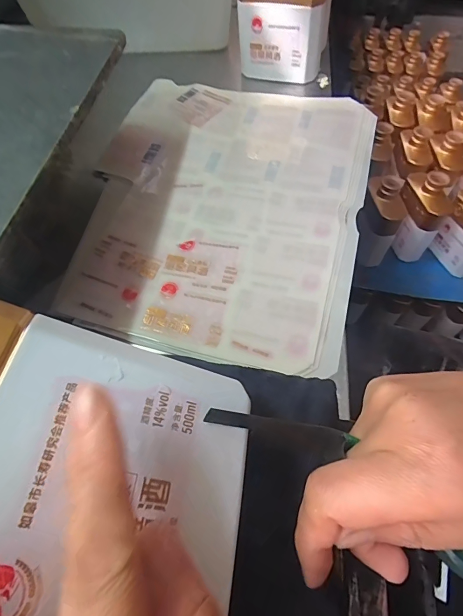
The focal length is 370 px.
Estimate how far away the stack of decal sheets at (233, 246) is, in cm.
42.1
